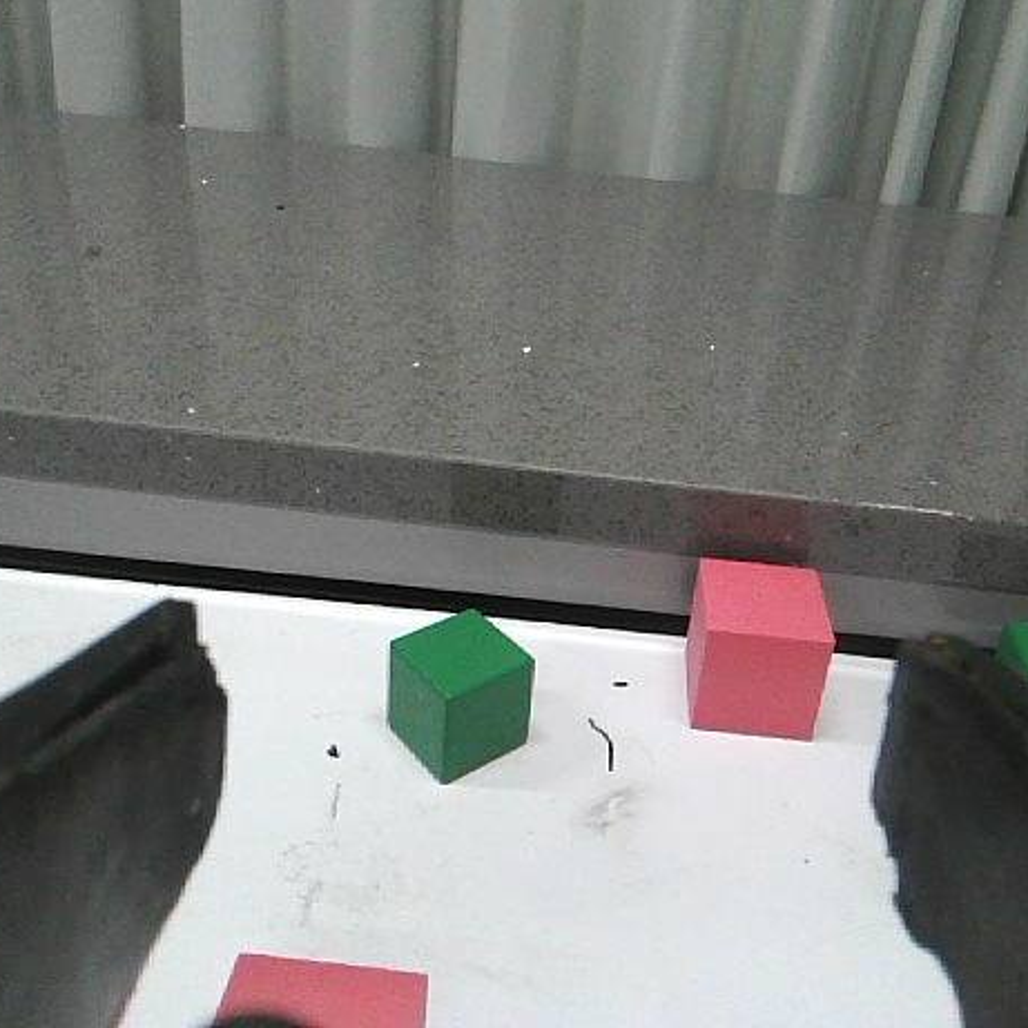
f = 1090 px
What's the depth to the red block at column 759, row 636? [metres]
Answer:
0.506 metres
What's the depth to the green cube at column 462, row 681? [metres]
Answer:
0.476 metres
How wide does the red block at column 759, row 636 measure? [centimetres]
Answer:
6.9 centimetres
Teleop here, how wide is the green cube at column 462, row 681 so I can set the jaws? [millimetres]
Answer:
75 millimetres
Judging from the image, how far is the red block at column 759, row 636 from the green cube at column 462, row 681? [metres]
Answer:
0.138 metres
